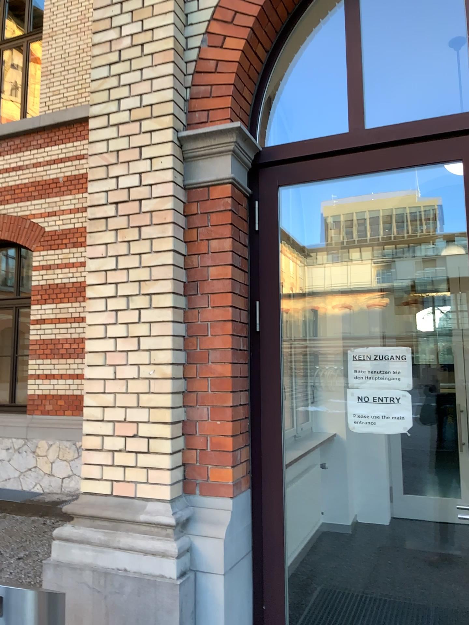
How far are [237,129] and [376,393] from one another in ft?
5.03

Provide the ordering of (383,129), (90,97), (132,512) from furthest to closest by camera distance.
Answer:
(90,97), (383,129), (132,512)

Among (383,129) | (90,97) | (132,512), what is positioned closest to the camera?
(132,512)

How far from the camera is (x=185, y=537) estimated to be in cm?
237

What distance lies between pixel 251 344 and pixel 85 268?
963 mm

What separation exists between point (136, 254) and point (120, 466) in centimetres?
105

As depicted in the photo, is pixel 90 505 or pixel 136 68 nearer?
pixel 90 505

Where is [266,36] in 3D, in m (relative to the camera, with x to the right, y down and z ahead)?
(0.18, -1.47, 2.83)

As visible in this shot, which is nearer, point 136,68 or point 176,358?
point 176,358

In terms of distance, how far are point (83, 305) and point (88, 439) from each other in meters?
0.69

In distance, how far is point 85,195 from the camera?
110 inches

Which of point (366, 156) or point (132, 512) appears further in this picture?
point (366, 156)

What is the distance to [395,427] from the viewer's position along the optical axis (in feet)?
8.25

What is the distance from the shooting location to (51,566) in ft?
8.17

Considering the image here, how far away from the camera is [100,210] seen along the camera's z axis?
108 inches

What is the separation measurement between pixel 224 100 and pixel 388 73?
228 centimetres

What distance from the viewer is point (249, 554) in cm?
251

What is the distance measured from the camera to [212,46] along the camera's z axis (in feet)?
9.12

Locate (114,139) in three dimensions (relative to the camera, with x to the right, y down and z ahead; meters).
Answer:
(-0.63, -0.89, 2.76)

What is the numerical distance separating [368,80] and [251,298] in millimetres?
2785

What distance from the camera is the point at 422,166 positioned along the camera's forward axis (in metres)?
2.56

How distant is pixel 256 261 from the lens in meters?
2.72

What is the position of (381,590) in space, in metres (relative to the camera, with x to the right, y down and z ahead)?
(1.09, 2.11, 3.83)
